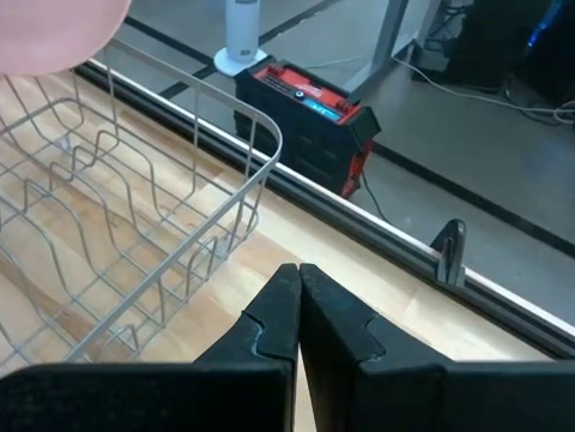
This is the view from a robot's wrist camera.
In screen terms, is the rack seen at (70, 221) up or down from the pink plate seen at (13, 36)?
down
The pink plate seen at (13, 36) must be brought in line with the gripper. Does it move left or right in the image?
right
Would the fingertips end up short of the rack seen at (70, 221) if the gripper moved forward exactly 20 cm? Answer yes or no.
yes
Hey, can you tell me whether the gripper is to the left of the rack seen at (70, 221)? Answer yes or no.
no
Picture the gripper moving 10 cm forward the way it points: would its fingertips end up short of the pink plate seen at (13, 36)? Answer yes or no.
yes
